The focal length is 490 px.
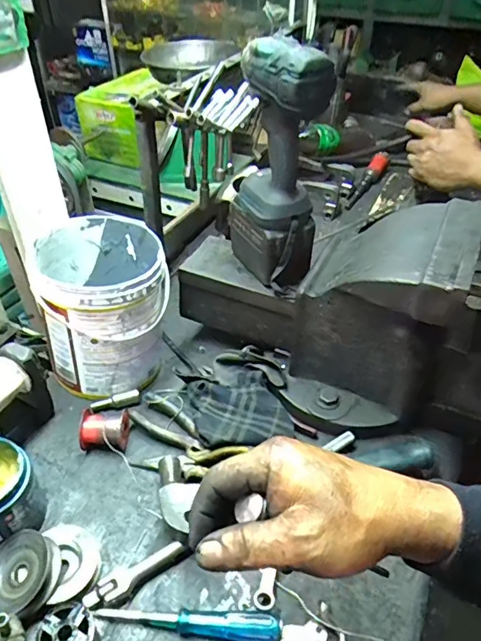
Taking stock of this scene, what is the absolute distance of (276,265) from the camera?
657mm

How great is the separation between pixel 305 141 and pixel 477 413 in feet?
2.713

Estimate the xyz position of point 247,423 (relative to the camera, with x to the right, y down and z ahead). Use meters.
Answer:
(0.009, 0.134, 0.641)

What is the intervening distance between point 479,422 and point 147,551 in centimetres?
44.8

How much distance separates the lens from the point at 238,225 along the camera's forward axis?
0.692 m

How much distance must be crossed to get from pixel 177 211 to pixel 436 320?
3.118 ft

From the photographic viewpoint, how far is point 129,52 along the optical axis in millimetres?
1573

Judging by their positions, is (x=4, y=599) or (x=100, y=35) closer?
(x=4, y=599)

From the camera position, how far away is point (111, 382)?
69.9 cm

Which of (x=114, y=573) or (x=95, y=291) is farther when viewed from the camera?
(x=95, y=291)

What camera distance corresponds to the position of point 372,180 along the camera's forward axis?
1225mm

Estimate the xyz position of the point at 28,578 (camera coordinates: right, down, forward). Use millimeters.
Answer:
(-218, 265, 509)

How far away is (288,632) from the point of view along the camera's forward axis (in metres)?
0.509

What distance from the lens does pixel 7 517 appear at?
521 millimetres

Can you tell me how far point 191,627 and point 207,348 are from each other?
40.7cm

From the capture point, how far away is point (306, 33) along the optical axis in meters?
1.162

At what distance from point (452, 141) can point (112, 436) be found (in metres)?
0.721

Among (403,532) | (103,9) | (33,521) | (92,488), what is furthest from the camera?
(103,9)

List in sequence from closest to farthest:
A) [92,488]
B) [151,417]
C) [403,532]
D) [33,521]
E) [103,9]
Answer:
[403,532] < [33,521] < [92,488] < [151,417] < [103,9]

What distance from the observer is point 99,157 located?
4.783 feet

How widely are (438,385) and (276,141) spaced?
1.201 feet

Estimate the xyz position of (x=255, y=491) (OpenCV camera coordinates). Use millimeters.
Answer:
(9, 105, 303)

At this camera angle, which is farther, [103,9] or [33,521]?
[103,9]
